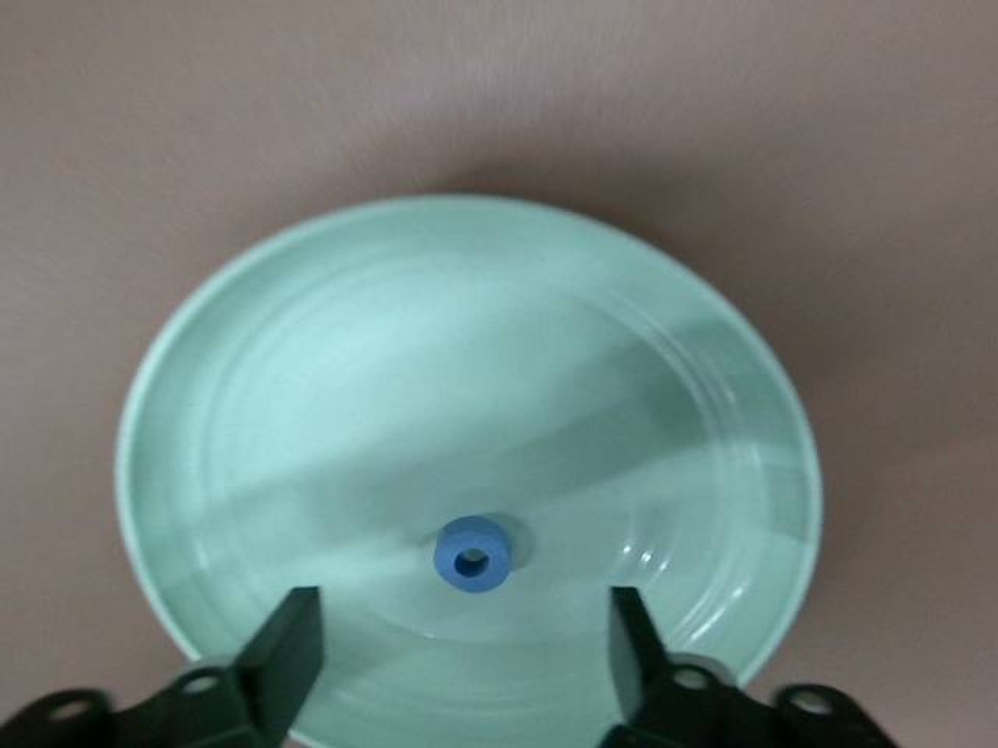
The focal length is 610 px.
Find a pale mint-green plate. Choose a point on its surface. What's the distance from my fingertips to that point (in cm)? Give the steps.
Where the fingertips would meet: pixel (465, 609), depth ~ 16.4 cm
Pale mint-green plate: pixel (392, 345), depth ~ 17.2 cm
Ahead = object depth - fingertip depth = 17.2 - 16.4 = 0.8 cm
Right of the fingertips ~ -2.1 cm
Down from the fingertips ~ -7.2 cm
Distance = sqrt(ahead**2 + right**2 + down**2) = sqrt(0.8**2 + (-2.1)**2 + (-7.2)**2) = 7.5 cm
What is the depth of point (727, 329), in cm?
14.6
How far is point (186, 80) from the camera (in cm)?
15.3
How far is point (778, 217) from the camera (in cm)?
16.1
